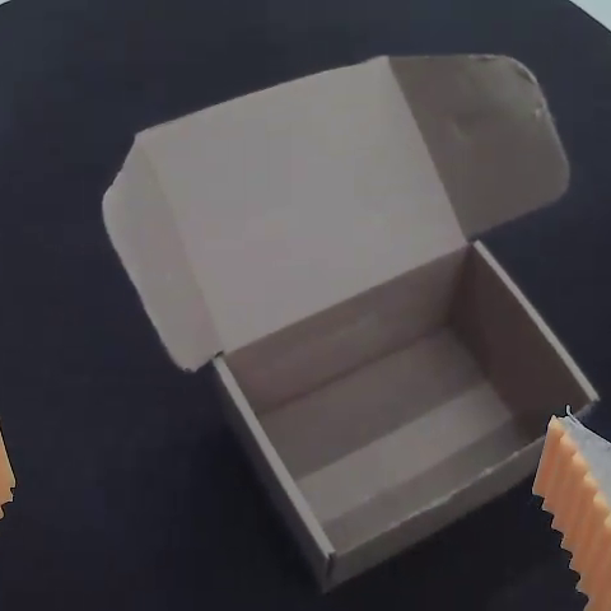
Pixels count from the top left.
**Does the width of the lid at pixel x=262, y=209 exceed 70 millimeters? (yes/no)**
yes

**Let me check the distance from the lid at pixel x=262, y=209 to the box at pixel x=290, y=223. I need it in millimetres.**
17 millimeters

